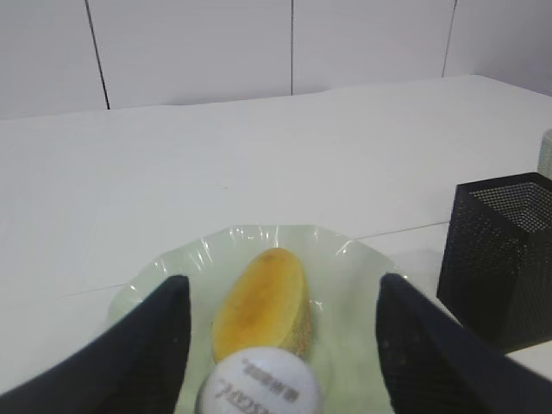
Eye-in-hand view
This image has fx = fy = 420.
Operator: Which way, and how far, should the hand shift sideways to be centered on the plate at pixel (x=343, y=269)?
Options: right: 2in | left: 2in
Robot: right: 2in
Operator: remaining gripper advance to the plate at pixel (x=343, y=269)?
Options: 12in | 17in | 8in
Robot: 8in
